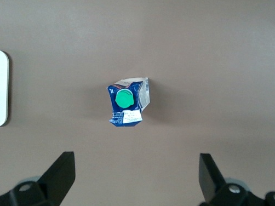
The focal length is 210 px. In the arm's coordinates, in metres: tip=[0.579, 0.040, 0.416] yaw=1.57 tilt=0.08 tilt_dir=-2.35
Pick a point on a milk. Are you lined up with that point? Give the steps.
Milk: pixel (127, 102)
Spot straight below the gripper: (156, 94)
Gap right in the image: about -0.047 m
Gap up in the image: about 0.009 m, after correcting for the viewing angle (in raw pixels, the point is below the landing spot)
Image right, in the arm's axes = (cos(yaw), sin(yaw)) = (cos(1.57), sin(1.57)) = (0.001, 1.000)
Image up, in the arm's axes = (-sin(yaw), cos(yaw)) = (-1.000, 0.001)
Move = gap right * image right + gap up * image up = -0.047 * (0.001, 1.000) + 0.009 * (-1.000, 0.001) = (-0.009, -0.047) m
New position = tip + move = (0.579, 0.040) + (-0.009, -0.047) = (0.570, -0.007) m
Length of the move = sqrt((-0.009)^2 + (-0.047)^2) = 0.048 m
Lined up (within 0.02 m)? 0.048 >= 0.02, so no
